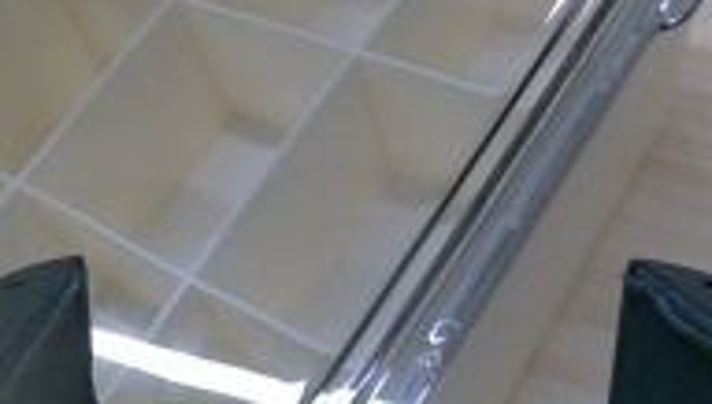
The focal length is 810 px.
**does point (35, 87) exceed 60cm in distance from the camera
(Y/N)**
N.

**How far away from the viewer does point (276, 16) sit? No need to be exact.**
24cm.

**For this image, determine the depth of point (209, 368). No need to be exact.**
17cm.

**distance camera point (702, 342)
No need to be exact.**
8cm.

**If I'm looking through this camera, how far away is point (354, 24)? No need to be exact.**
24cm.

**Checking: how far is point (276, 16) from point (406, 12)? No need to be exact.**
6cm.

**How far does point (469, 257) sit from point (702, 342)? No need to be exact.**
3cm.

